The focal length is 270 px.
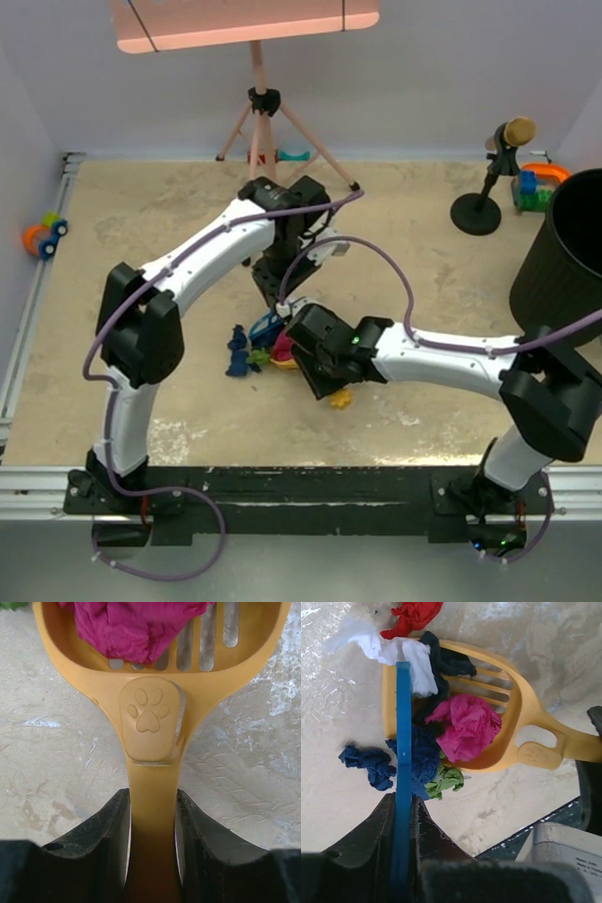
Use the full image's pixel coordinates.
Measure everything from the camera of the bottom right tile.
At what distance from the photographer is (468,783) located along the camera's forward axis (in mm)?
302

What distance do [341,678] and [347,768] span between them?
9.9cm

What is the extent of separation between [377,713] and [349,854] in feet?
0.564

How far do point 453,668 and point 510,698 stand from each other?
56 millimetres

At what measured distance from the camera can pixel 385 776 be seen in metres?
0.251

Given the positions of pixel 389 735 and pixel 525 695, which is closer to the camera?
pixel 525 695

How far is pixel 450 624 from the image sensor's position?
18.8 centimetres

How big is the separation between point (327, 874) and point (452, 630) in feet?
0.614

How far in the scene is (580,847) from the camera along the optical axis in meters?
0.096

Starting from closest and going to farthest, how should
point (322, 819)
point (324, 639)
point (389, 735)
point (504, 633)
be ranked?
point (324, 639) → point (504, 633) → point (389, 735) → point (322, 819)

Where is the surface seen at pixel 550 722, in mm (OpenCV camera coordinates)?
(66, -20, 192)

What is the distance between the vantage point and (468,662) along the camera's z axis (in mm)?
193

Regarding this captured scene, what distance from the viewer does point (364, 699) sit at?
8.46 inches

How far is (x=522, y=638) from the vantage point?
204 mm

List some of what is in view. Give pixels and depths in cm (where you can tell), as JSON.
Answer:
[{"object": "blue brush", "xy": [403, 727]}, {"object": "white sticker", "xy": [600, 865], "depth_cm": 9.1}, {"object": "yellow dustpan", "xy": [518, 721], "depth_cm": 19.2}]

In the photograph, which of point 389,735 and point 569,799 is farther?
point 569,799

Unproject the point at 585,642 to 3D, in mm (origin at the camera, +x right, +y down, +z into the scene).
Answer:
(99, -82, 214)

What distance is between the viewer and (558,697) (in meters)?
0.244
